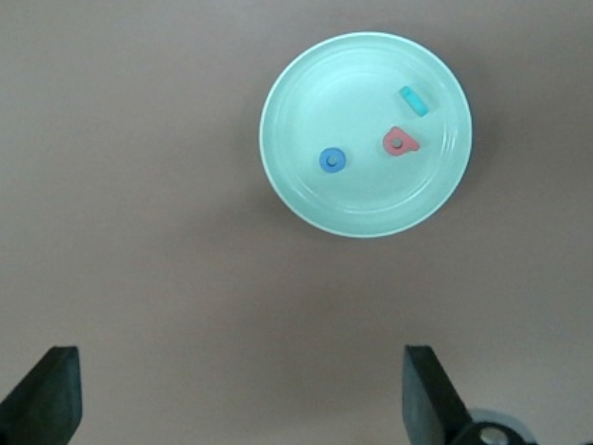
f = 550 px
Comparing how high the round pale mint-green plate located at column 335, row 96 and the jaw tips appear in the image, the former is higher.
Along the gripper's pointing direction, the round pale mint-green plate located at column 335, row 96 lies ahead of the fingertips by 37.0 centimeters.
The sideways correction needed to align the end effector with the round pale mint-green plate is 6.4 centimeters to the right.
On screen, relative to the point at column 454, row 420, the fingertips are higher.
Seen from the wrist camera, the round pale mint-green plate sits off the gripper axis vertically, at 8.3 centimeters up.
